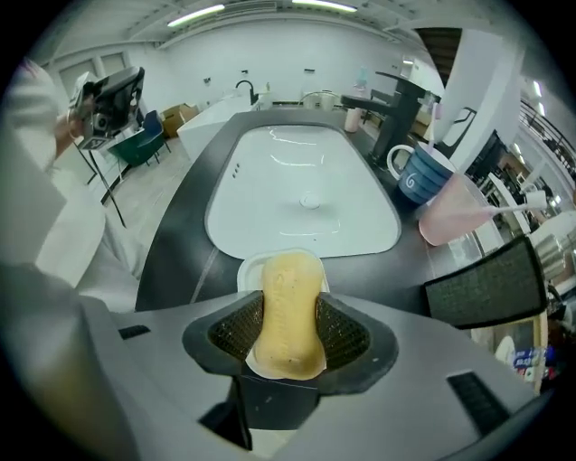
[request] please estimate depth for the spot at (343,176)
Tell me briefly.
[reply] The camera is separated from the spot at (343,176) by 22.3 centimetres.
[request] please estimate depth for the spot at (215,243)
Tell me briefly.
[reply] The camera is separated from the spot at (215,243) by 15.2 centimetres.
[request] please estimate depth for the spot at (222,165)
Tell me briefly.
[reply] The camera is separated from the spot at (222,165) by 23.7 centimetres.
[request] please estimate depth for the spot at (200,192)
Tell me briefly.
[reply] The camera is separated from the spot at (200,192) by 19.9 centimetres.
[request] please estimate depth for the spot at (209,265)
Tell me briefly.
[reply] The camera is separated from the spot at (209,265) by 14.0 centimetres.
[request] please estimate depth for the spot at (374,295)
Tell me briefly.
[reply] The camera is separated from the spot at (374,295) by 12.2 centimetres.
